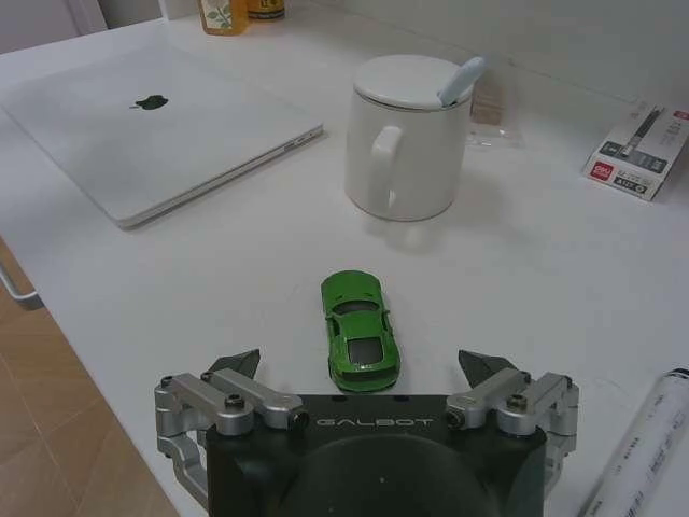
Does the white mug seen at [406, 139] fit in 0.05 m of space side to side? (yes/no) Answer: No.
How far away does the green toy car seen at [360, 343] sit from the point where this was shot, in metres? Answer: 0.225 m.
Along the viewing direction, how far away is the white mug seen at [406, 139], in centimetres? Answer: 27.6 cm.
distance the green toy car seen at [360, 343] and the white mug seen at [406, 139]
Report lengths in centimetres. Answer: 13.8 cm.
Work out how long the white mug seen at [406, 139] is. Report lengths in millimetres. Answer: 123 mm.
